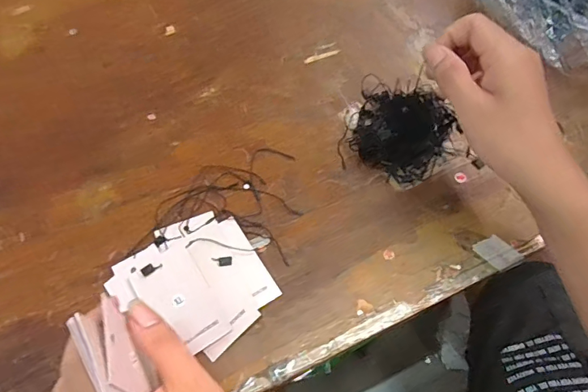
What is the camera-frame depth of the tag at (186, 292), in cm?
34.7
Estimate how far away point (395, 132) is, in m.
0.407
